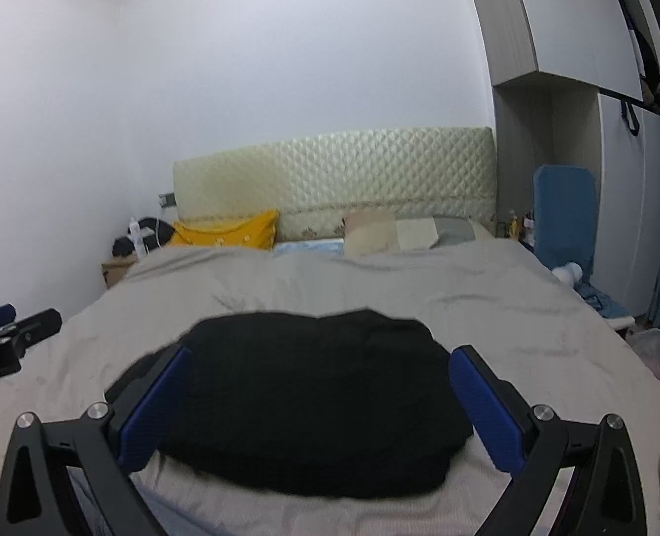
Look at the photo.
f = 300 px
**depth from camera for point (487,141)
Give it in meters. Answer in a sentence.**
In this image, the depth of point (487,141) is roughly 1.253 meters.

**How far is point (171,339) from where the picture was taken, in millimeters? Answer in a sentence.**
Point (171,339) is at a depth of 746 millimeters.

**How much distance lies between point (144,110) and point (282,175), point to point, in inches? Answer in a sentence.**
The distance of point (144,110) from point (282,175) is about 42.9 inches.

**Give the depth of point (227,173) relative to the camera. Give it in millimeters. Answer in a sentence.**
The camera sees point (227,173) at a depth of 1485 millimeters.

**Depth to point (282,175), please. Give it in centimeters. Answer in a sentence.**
In this image, the depth of point (282,175) is roughly 145.8 centimeters.

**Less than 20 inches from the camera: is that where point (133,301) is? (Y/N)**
N

